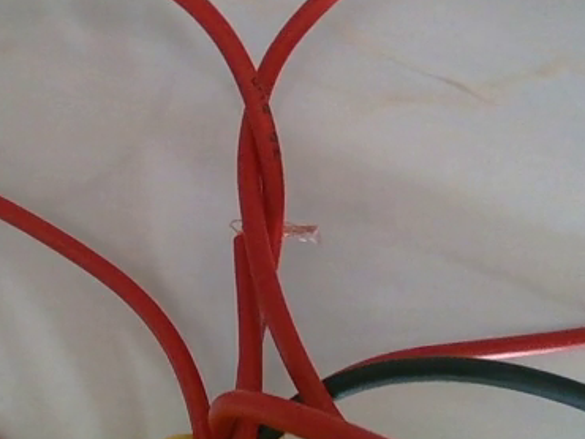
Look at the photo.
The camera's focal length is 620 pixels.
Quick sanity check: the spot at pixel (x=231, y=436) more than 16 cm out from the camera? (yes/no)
no
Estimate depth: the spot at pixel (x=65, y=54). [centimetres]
approximately 10.3 cm
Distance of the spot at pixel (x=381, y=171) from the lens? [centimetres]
approximately 10.3 cm
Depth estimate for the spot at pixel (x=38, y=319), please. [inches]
approximately 3.9 in
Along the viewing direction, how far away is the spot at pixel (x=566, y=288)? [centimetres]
approximately 10.2 cm
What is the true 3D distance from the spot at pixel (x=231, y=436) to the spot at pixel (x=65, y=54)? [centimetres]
approximately 6.8 cm
